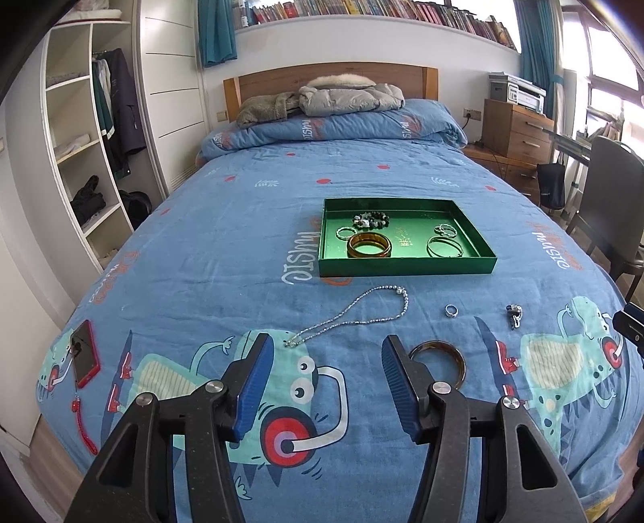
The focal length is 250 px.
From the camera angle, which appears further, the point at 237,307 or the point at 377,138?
the point at 377,138

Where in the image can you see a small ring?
(451, 310)

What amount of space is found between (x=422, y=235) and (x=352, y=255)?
0.16 metres

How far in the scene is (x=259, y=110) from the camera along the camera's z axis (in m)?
1.11

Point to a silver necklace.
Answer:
(354, 314)

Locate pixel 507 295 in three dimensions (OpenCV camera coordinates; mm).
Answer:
(290, 34, 324)

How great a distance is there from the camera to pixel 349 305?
341mm

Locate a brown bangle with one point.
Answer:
(439, 358)

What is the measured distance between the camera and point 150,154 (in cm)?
105.0

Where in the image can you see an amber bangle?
(369,246)

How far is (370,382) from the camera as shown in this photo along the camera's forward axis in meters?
0.26

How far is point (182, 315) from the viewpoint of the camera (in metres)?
0.35

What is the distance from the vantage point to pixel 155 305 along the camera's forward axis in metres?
0.37

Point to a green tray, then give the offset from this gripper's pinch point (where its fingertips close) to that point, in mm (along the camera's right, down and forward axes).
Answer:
(407, 266), offset (120, -47, 232)

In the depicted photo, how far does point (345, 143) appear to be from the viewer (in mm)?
1125

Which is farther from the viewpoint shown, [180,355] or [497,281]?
[497,281]

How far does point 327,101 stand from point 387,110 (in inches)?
13.73

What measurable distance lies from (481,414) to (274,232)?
480mm

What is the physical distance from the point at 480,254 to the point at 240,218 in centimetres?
53.1

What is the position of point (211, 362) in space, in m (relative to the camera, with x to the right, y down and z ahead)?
(-0.153, 0.116, 0.287)

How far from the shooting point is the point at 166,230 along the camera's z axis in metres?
0.58

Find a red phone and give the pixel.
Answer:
(85, 358)

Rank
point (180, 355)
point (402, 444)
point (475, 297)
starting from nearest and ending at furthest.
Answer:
point (402, 444)
point (180, 355)
point (475, 297)
